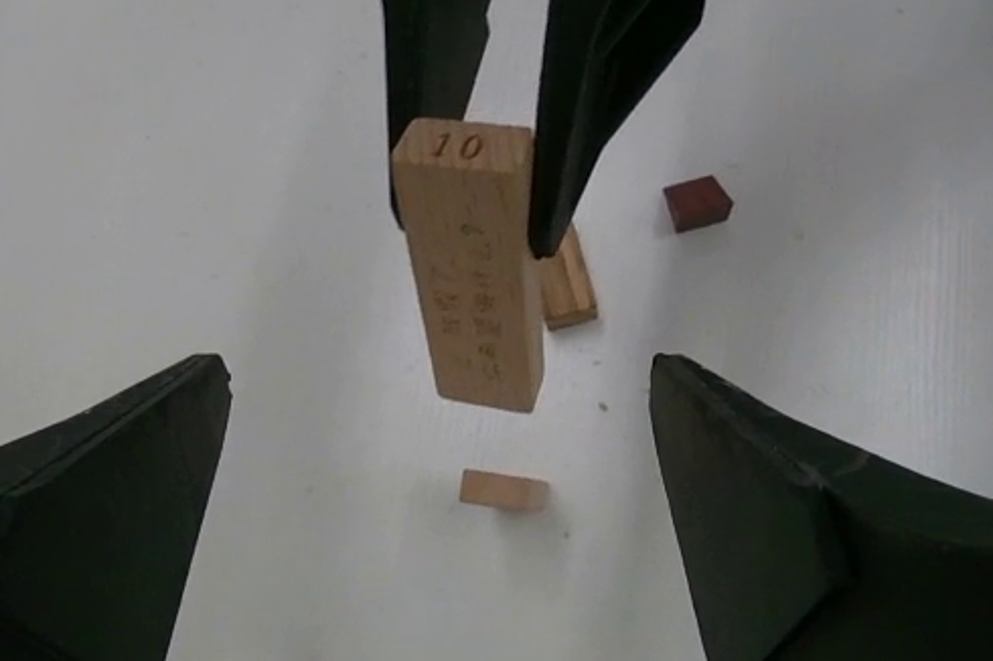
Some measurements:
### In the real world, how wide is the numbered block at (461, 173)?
Approximately 2.7 centimeters.

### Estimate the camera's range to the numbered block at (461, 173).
15.0 centimeters.

